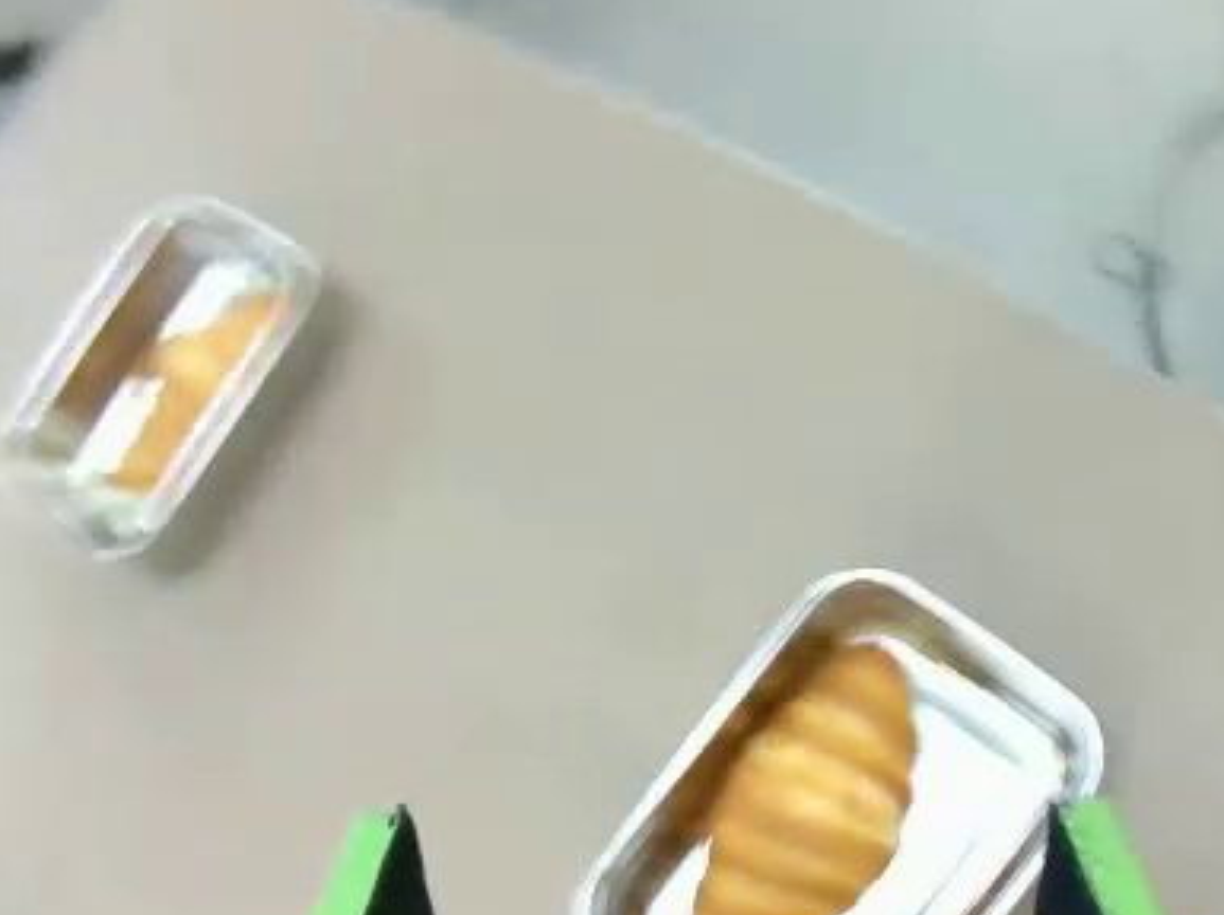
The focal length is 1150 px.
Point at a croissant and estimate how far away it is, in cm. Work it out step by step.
Location: (812, 805)
Edges: (725, 781), (887, 862)
Apparent size = √((887 - 725)² + (862 - 781)²) = 181 px
True size ≈ 6.8 cm
Distance from the camera = focal length × true size / apparent size = 1150 × 6.8 / 181 = 43.2 cm
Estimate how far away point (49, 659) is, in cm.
58.3
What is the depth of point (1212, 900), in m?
0.390
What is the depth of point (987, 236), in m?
1.461
